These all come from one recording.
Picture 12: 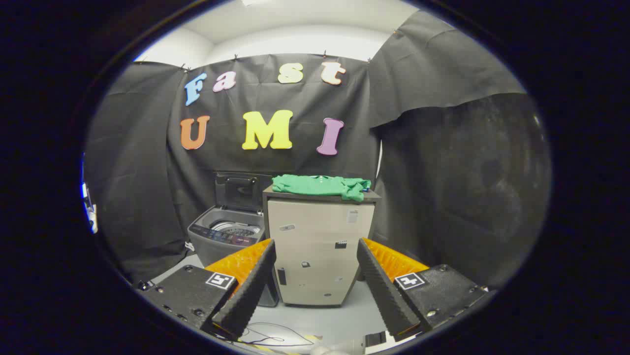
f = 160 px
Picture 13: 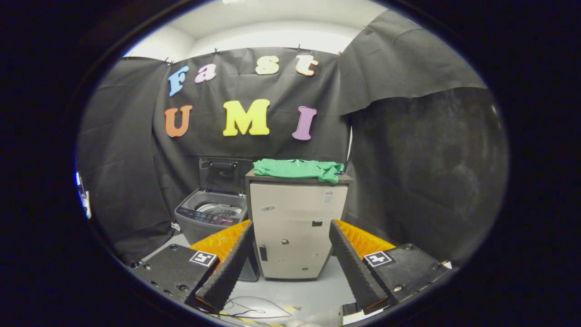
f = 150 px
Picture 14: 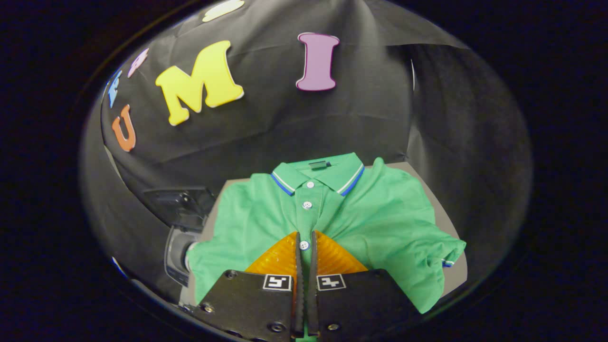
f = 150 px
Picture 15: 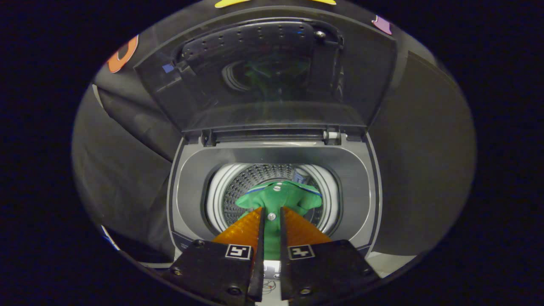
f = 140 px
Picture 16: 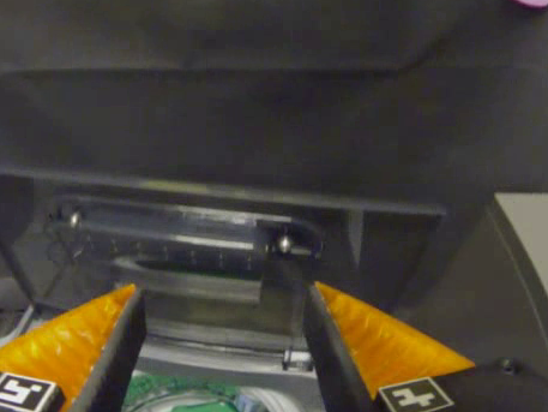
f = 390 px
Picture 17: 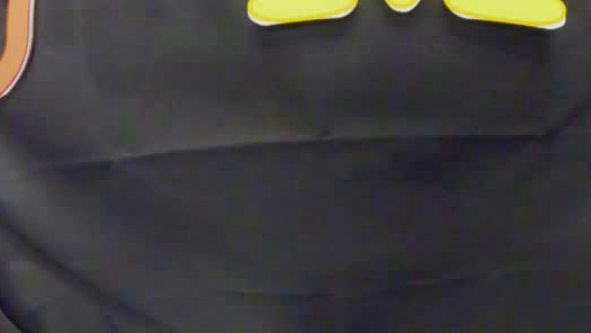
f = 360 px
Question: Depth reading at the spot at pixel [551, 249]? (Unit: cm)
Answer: 50.6 centimetres.

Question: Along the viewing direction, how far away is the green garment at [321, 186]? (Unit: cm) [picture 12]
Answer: 55.8 centimetres.

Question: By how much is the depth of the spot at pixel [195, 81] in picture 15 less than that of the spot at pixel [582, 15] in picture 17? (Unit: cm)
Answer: 17.2 centimetres.

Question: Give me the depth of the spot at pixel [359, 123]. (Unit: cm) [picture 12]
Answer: 106.5 centimetres.

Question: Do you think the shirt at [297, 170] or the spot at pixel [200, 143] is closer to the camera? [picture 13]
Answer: The shirt at [297, 170].

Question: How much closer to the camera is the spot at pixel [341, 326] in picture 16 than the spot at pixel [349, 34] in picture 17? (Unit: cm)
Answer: 26.0 centimetres.

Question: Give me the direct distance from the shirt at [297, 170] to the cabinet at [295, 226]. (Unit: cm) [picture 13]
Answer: 26.4 centimetres.

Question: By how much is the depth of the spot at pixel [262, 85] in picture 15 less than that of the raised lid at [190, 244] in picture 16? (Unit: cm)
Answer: 8.5 centimetres.

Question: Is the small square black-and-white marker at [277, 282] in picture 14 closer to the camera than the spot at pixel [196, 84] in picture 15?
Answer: Yes.

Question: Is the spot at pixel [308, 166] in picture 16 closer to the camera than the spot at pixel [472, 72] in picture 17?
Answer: No.

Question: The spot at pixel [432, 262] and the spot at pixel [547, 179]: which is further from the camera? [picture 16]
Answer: The spot at pixel [432, 262].

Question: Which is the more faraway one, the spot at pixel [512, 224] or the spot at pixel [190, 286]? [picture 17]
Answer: The spot at pixel [190, 286].

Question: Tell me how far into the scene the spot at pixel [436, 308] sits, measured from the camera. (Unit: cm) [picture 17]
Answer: 60.1 centimetres.

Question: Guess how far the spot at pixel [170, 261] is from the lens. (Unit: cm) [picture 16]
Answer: 26.8 centimetres.

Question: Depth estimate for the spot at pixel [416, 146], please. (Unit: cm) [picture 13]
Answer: 47.8 centimetres.

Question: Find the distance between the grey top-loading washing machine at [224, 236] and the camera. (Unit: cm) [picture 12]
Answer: 53.3 centimetres.

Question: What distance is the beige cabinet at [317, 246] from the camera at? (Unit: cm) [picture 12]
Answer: 53.2 centimetres.

